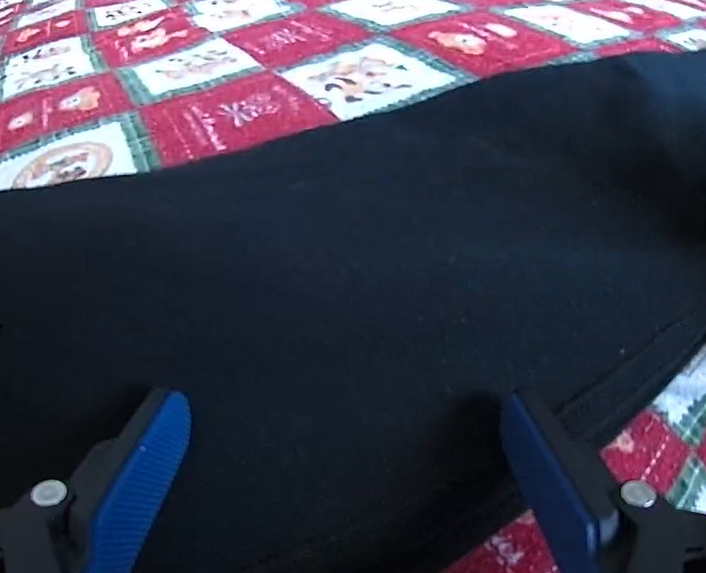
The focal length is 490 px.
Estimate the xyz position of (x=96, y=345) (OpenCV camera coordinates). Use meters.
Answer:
(-0.065, 0.015, 0.111)

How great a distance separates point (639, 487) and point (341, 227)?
0.104 m

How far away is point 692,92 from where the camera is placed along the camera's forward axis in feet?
0.655

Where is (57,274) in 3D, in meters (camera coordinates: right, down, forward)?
(-0.082, -0.003, 0.119)

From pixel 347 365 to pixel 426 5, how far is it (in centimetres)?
32.3

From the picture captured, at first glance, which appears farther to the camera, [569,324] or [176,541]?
[569,324]

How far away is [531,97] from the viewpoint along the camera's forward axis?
185 millimetres

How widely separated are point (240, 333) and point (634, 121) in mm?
182

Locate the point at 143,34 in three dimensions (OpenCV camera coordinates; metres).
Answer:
(-0.172, -0.206, 0.338)

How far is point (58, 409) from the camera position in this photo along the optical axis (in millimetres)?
102

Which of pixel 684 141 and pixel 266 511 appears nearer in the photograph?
pixel 266 511

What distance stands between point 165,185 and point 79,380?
7.0 centimetres

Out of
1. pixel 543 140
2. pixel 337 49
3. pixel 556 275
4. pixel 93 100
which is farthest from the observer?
pixel 337 49

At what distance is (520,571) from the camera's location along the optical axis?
0.101m

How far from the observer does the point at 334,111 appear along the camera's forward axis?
0.227m

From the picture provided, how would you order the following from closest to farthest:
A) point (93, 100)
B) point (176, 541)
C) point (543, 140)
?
1. point (176, 541)
2. point (543, 140)
3. point (93, 100)

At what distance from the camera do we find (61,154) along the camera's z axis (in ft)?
0.654

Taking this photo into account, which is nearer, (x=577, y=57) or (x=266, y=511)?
(x=266, y=511)

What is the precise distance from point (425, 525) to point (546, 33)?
0.312m

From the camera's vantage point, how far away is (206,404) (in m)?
0.108

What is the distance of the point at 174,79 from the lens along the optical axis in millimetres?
263

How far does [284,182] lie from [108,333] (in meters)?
0.073

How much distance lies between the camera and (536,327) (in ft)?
0.419
